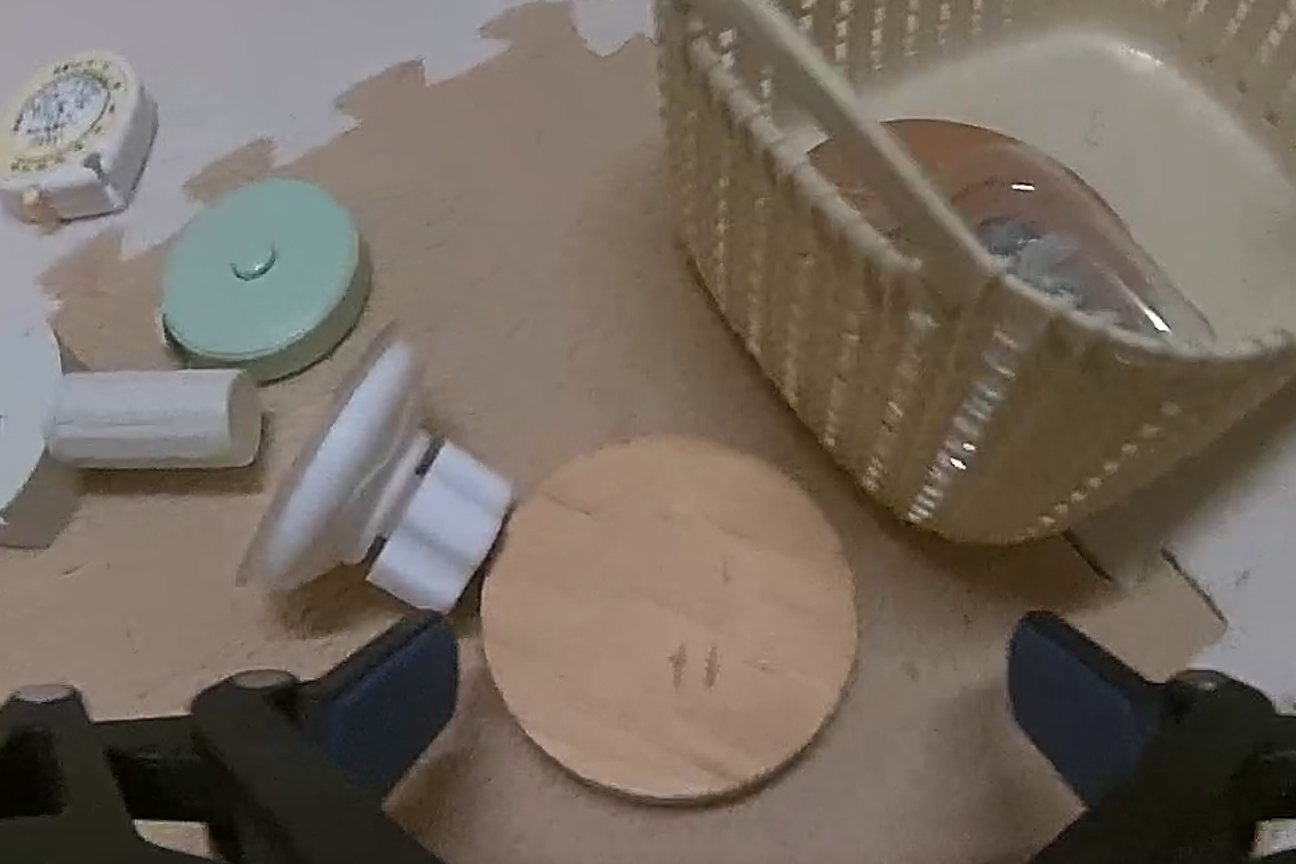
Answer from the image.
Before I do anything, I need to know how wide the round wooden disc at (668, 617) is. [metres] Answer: 0.07m wide.
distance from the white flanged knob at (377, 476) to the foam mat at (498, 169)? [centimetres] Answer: My estimate is 10cm.
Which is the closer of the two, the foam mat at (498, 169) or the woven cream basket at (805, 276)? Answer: the woven cream basket
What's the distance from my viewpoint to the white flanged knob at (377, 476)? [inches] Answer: It's about 6in away.
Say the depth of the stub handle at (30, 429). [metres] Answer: Somewhere near 0.17m.
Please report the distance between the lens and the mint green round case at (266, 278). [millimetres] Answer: 201mm.
